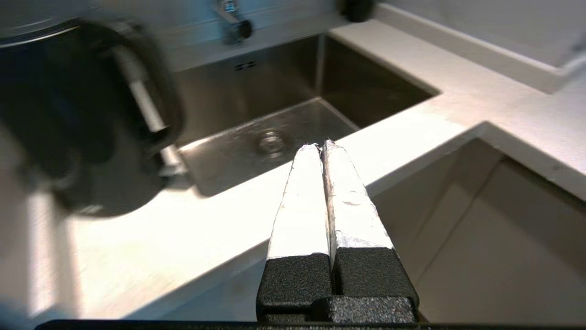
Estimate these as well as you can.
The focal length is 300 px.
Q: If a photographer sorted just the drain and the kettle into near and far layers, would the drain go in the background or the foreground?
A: The background.
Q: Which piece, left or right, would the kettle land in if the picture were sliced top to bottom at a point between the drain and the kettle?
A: Left.
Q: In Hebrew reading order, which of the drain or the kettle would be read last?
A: The kettle.
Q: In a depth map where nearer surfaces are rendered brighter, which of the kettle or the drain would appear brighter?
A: The kettle.
